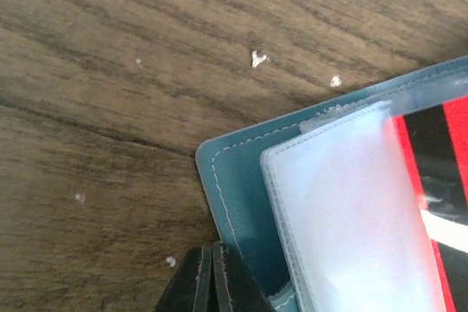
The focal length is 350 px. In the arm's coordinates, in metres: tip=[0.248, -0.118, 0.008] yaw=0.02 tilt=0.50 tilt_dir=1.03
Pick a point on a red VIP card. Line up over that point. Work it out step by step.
Red VIP card: at (444, 137)
Going straight down, the gripper lands at: (209, 261)
Error right in the picture ≈ 0.069 m
Error up in the picture ≈ 0.034 m
Picture right, in the arm's axes = (cos(yaw), sin(yaw)) = (cos(0.02), sin(0.02)) = (1.000, 0.020)
Picture up, in the arm's axes = (-sin(yaw), cos(yaw)) = (-0.020, 1.000)
Move = error right × picture right + error up × picture up = 0.069 × (1.000, 0.020) + 0.034 × (-0.020, 1.000) = (0.068, 0.035) m
New position = tip + move = (0.248, -0.118) + (0.068, 0.035) = (0.316, -0.083) m
Distance to move = √(0.068² + 0.035²) = 0.076 m
Lined up before moving (within 0.02 m)? 0.076 ≥ 0.02, so no
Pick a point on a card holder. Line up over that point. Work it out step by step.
Card holder: at (356, 242)
Going straight down, the gripper lands at: (209, 261)
Error right in the picture ≈ 0.041 m
Error up in the picture ≈ 0.004 m
Picture right, in the arm's axes = (cos(yaw), sin(yaw)) = (cos(0.02), sin(0.02)) = (1.000, 0.020)
Picture up, in the arm's axes = (-sin(yaw), cos(yaw)) = (-0.020, 1.000)
Move = error right × picture right + error up × picture up = 0.041 × (1.000, 0.020) + 0.004 × (-0.020, 1.000) = (0.041, 0.005) m
New position = tip + move = (0.248, -0.118) + (0.041, 0.005) = (0.289, -0.113) m
Distance to move = √(0.041² + 0.005²) = 0.041 m
Lined up before moving (within 0.02 m)? 0.041 ≥ 0.02, so no
